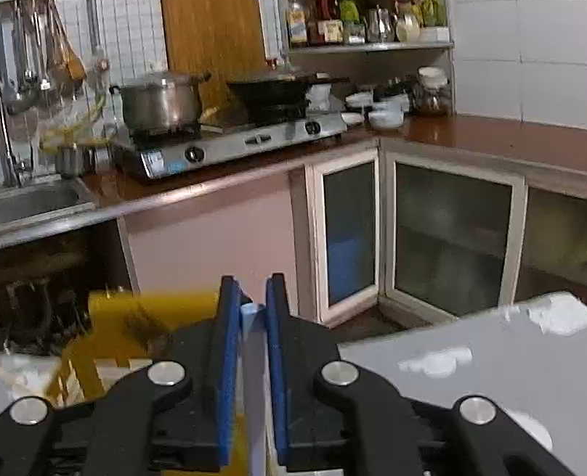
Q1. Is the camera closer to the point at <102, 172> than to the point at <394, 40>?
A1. Yes.

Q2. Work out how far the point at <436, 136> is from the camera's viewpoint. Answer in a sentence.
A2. From where the picture was taken, the point at <436, 136> is about 1.46m away.

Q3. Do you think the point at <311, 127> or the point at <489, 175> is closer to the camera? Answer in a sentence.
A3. Of the point at <311, 127> and the point at <489, 175>, the shallower in depth is the point at <489, 175>.

